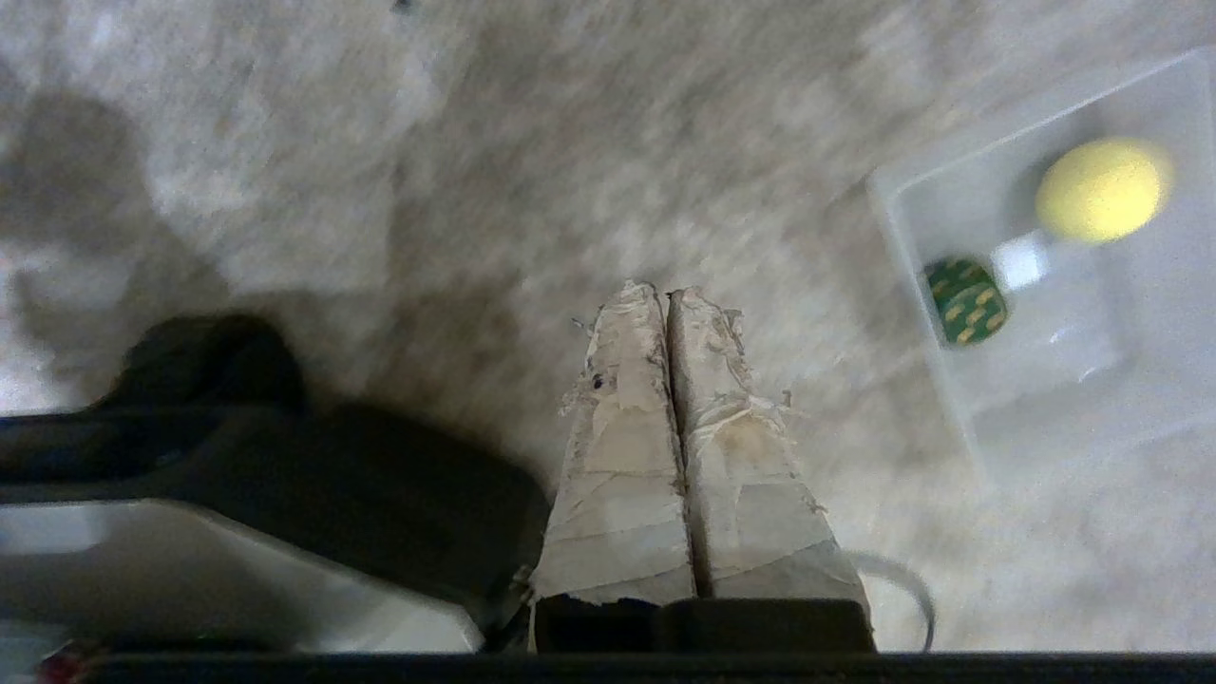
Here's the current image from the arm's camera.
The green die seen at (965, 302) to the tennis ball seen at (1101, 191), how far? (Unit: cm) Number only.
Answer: 10.1
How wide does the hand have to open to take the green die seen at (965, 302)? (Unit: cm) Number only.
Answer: 4.5
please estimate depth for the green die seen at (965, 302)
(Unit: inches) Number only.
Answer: 16.8
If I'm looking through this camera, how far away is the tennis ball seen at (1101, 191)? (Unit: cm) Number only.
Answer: 38.7
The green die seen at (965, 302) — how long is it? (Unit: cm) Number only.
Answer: 6.4
